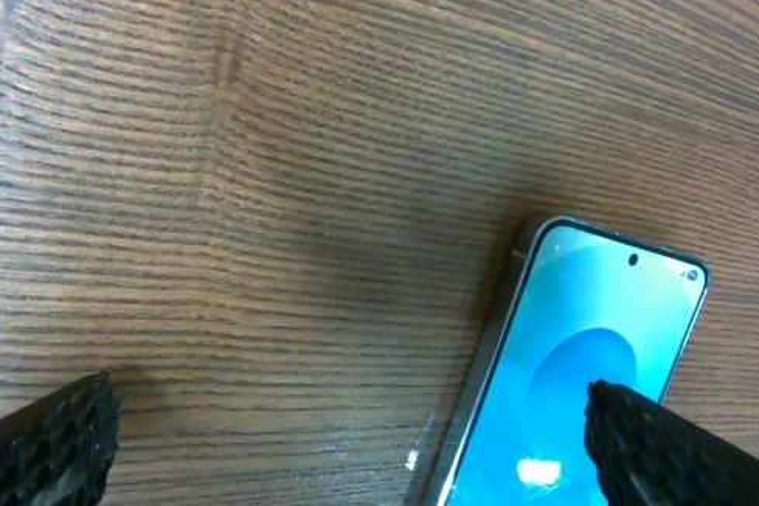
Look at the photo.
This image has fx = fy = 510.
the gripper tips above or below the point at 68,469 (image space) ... Above.
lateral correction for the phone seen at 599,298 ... Right.
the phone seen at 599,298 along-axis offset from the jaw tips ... 0.04m.
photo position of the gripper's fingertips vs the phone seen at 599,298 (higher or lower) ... Lower.
